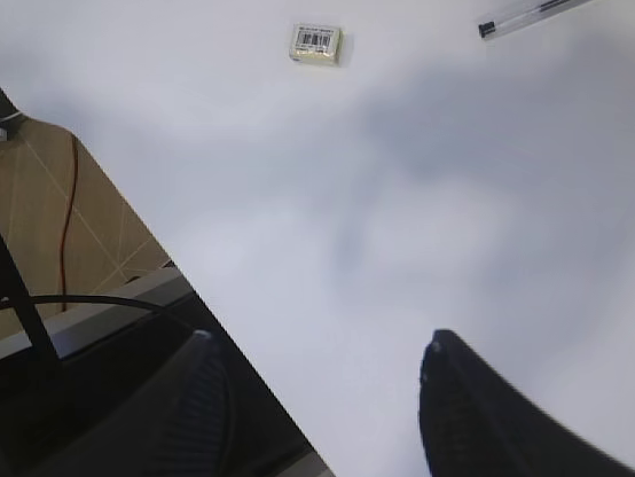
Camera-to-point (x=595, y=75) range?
Around 34.0 cm

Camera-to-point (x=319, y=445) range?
Around 36.7 cm

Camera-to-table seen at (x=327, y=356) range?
Around 37.0 cm

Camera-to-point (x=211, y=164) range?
Around 40.1 cm

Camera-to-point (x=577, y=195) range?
Around 33.8 cm

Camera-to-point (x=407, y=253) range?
Around 36.1 cm

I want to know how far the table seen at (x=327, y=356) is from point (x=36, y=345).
Around 36.6 cm

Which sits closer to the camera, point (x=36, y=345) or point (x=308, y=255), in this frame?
Point (x=308, y=255)

